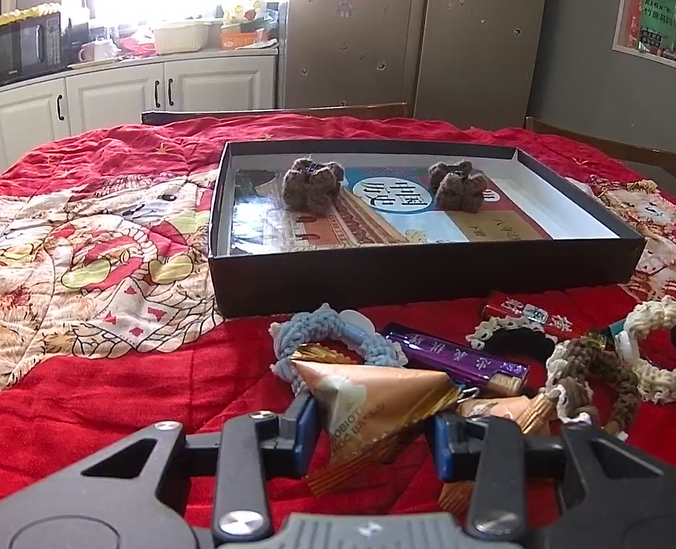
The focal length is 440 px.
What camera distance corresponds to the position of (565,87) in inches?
52.77

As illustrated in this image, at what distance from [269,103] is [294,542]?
180.3cm

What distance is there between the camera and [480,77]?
1398 mm

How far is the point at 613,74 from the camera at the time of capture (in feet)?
3.620

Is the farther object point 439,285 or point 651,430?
point 439,285

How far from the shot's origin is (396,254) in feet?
0.806

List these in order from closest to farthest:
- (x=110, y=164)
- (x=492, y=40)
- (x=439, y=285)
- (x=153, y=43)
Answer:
1. (x=439, y=285)
2. (x=110, y=164)
3. (x=492, y=40)
4. (x=153, y=43)

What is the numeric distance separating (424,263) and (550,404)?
128 mm

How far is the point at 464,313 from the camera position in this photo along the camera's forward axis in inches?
10.29

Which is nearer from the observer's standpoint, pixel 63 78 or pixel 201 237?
pixel 201 237

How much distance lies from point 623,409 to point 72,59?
2110mm

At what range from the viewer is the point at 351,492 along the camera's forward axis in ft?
0.524

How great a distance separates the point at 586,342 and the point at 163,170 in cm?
42.7

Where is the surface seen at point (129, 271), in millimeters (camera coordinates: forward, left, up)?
(275, 142, 3)

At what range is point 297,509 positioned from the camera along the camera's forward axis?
151 millimetres

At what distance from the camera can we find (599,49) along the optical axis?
1.136 m

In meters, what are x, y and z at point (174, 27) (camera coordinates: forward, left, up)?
(1.514, 0.693, 1.018)

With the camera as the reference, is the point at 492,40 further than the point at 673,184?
Yes

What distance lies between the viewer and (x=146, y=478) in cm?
7.0

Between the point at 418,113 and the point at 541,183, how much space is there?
112.5cm

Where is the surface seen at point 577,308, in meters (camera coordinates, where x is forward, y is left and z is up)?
(0.270, -0.165, -0.023)

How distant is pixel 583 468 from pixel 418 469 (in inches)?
4.37

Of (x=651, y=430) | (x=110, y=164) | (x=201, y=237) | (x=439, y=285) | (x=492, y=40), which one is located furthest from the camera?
(x=492, y=40)
